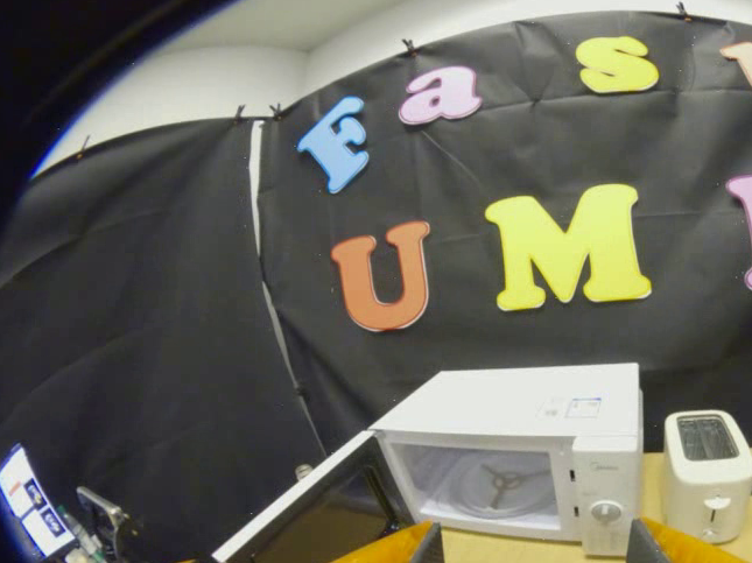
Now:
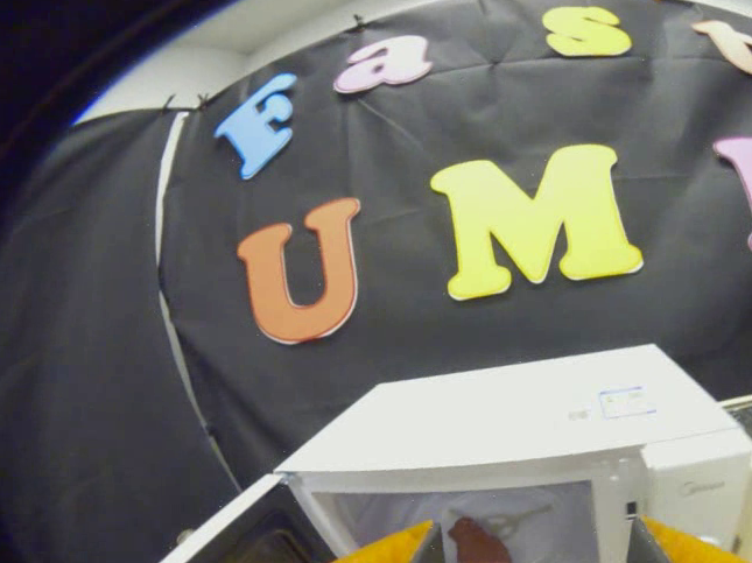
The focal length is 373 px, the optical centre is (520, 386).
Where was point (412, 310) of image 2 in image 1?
[469, 314]
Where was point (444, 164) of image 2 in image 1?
[496, 198]
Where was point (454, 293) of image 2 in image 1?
[501, 304]
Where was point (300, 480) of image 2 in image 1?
[384, 435]
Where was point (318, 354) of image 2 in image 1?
[397, 342]
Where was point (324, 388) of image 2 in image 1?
[400, 368]
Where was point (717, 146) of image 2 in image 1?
[730, 185]
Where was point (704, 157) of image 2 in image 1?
[718, 195]
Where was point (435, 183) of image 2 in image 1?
[488, 214]
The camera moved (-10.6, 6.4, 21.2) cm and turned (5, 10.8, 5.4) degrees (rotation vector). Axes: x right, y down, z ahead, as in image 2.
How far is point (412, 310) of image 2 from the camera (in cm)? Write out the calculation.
In image 1: (469, 314)
Lens distortion: too large to triangulate
Estimated depth ≈ 67.6 cm
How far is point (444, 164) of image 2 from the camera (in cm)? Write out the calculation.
In image 1: (496, 198)
Lens distortion: too large to triangulate
Estimated depth ≈ 59.7 cm
